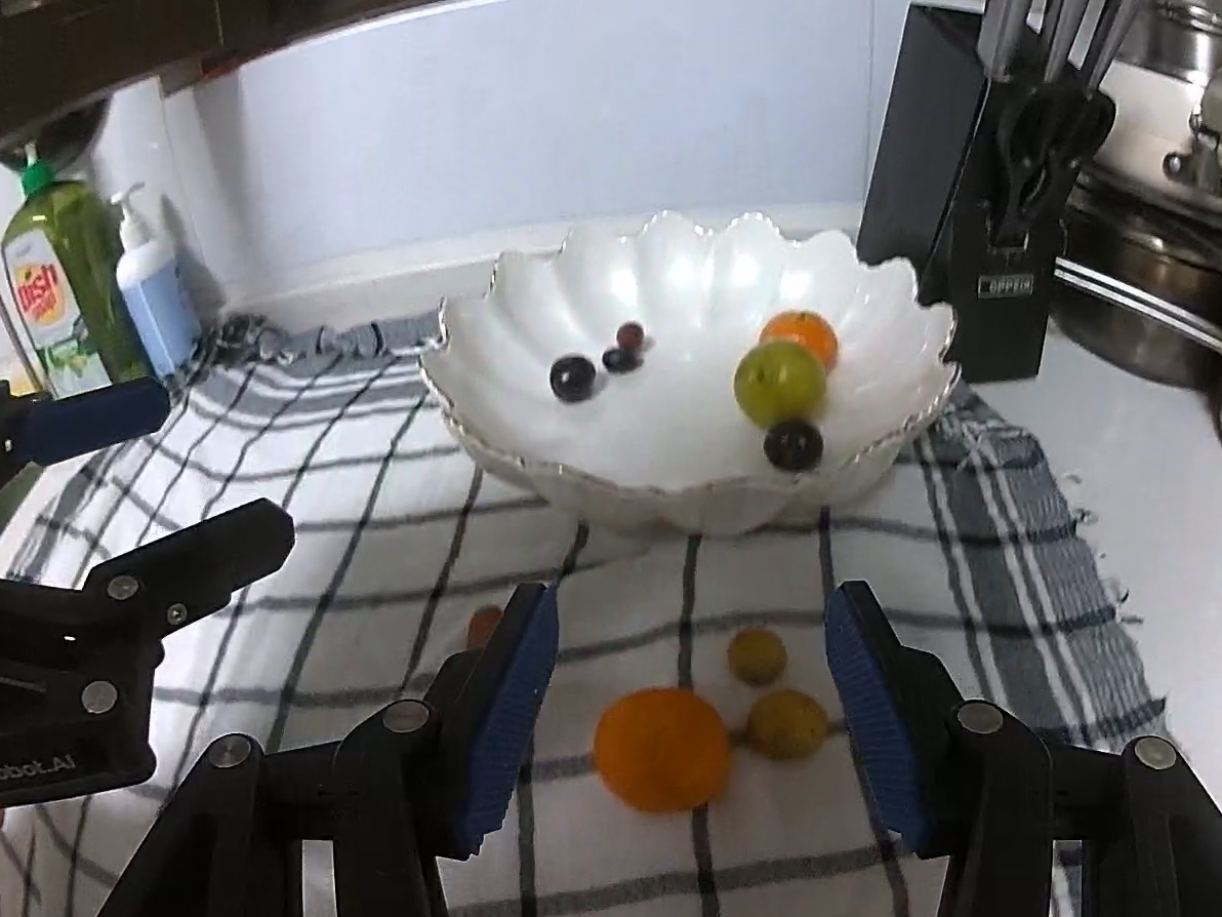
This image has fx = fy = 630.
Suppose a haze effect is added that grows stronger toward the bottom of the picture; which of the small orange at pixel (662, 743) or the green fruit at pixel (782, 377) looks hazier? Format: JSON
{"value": "the small orange"}

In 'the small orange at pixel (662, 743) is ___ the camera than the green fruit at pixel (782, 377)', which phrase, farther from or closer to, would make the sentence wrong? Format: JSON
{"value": "farther from"}

